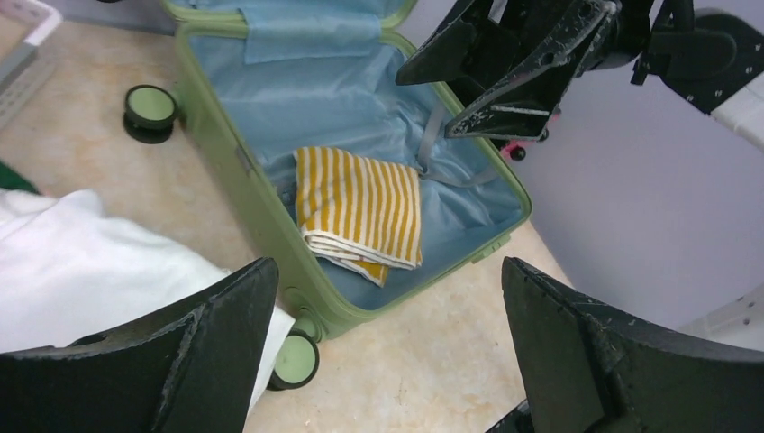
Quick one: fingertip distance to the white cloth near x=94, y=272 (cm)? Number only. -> 24.9
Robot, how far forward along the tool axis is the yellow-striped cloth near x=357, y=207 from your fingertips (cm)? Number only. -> 24.7
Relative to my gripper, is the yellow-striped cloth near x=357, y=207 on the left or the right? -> left
